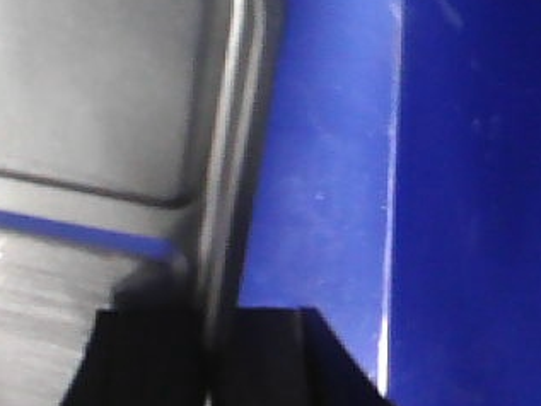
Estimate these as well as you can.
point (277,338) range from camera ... 0.104 metres
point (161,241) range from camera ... 0.113 metres
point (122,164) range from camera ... 0.111 metres
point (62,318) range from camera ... 0.118 metres
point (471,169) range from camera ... 0.299 metres
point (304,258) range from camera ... 0.339 metres
